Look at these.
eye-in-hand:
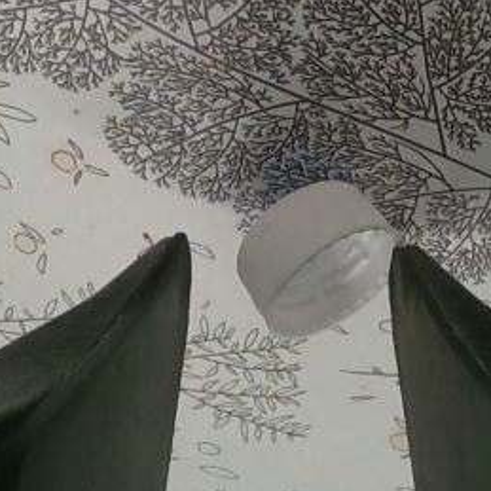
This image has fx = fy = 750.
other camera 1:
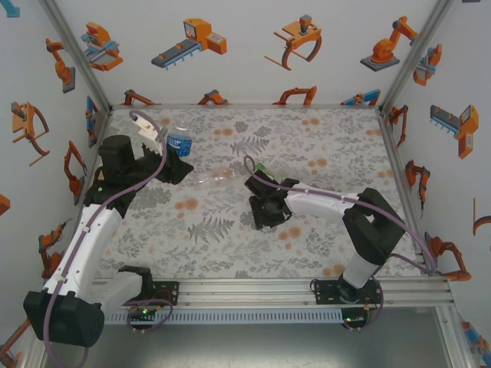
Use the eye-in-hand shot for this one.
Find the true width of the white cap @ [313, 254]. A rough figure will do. About 0.03 m.
